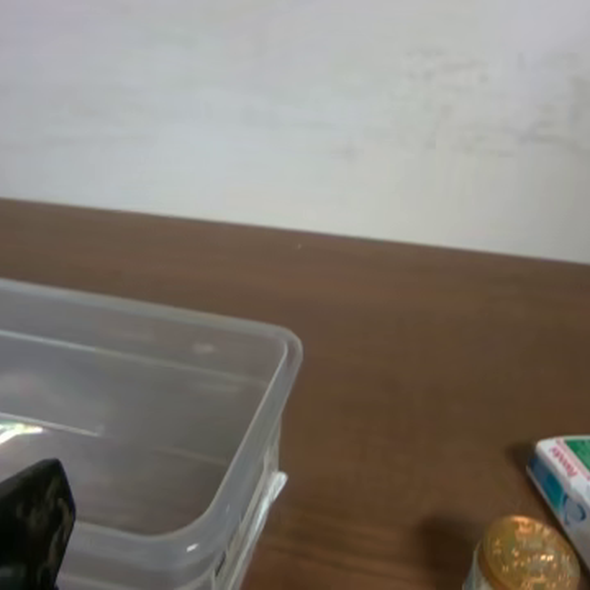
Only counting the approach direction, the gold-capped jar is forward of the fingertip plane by 83mm.
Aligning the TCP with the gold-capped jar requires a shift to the right.
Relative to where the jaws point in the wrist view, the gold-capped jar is 121mm down.
